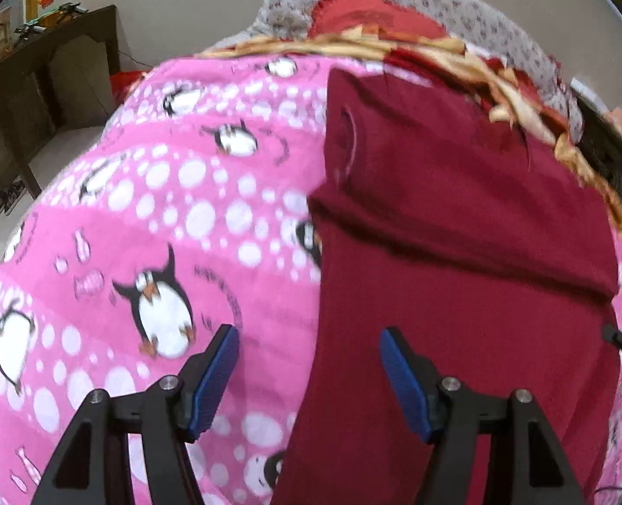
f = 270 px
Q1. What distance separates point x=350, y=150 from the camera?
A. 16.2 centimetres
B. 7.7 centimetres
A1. A. 16.2 centimetres

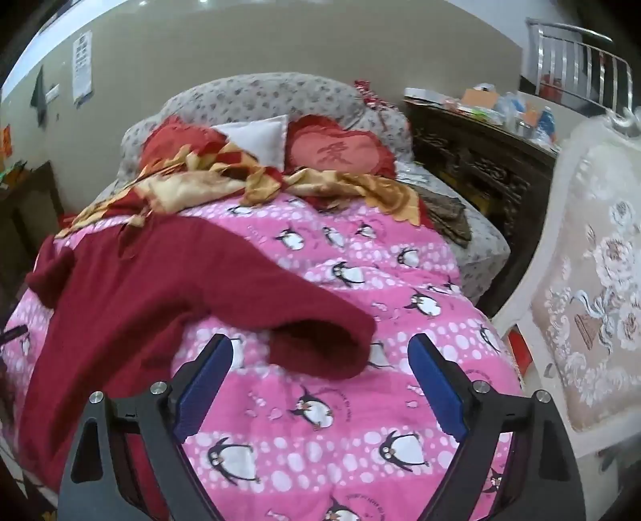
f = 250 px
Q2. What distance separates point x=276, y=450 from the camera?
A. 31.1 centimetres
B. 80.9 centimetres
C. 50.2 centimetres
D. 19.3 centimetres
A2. D. 19.3 centimetres

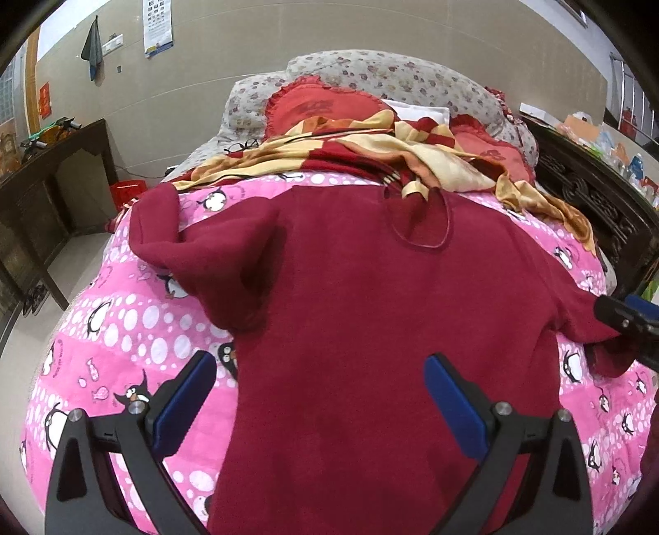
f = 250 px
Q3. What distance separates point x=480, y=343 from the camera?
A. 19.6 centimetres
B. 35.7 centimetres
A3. A. 19.6 centimetres

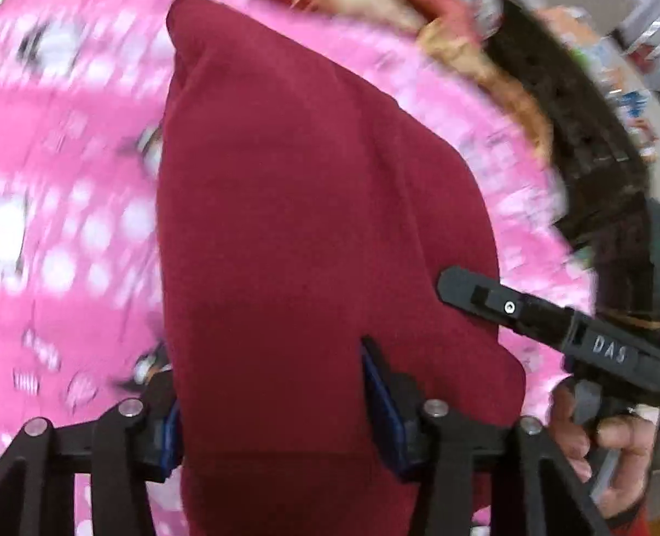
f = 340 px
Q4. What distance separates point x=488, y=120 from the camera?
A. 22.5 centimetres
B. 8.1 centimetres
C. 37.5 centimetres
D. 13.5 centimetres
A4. C. 37.5 centimetres

